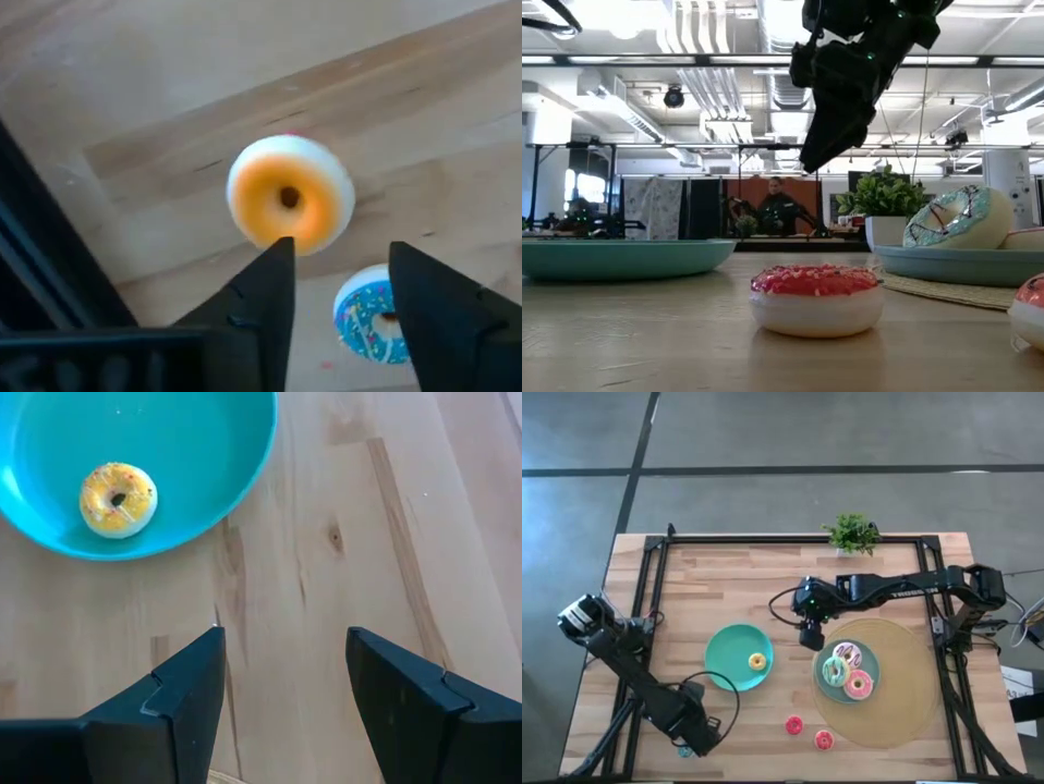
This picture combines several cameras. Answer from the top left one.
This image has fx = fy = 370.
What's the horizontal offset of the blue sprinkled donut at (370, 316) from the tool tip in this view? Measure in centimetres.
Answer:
1.5 cm right.
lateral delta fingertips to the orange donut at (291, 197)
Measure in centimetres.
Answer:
For the orange donut at (291, 197): 1.9 cm left.
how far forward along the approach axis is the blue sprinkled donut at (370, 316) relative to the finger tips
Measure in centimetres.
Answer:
Roughly 3.6 cm.
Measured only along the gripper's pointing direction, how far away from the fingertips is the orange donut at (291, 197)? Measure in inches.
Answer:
1.6 in in the pointing direction.
